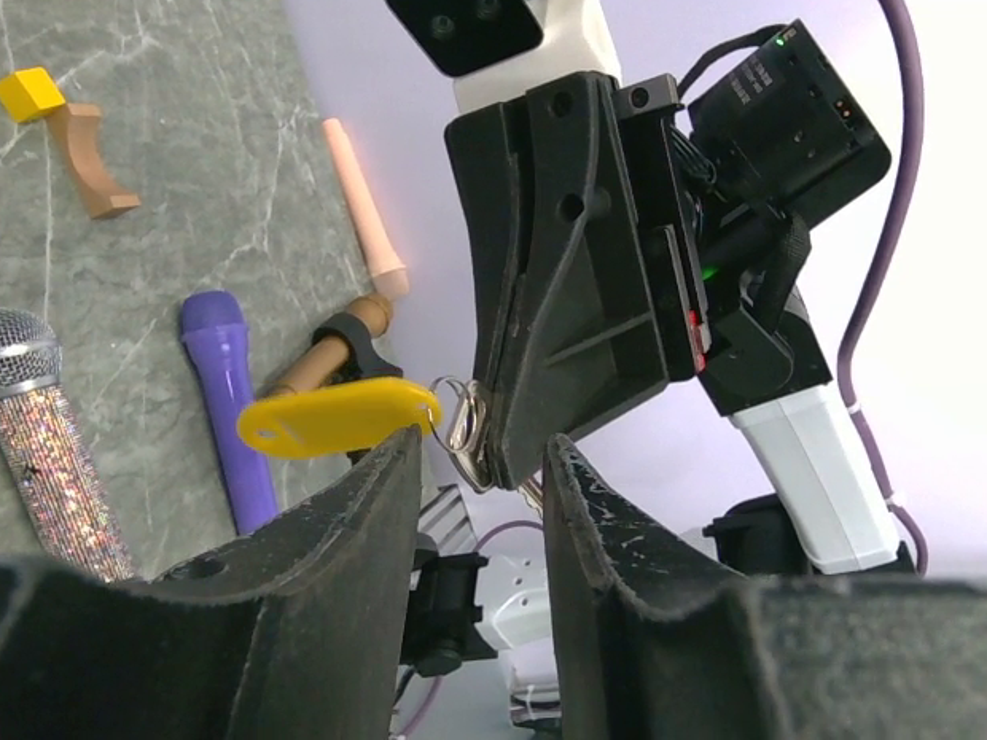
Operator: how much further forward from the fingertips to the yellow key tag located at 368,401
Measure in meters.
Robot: 0.02 meters or so.
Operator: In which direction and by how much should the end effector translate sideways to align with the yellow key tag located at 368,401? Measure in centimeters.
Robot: That's 3 centimeters left.
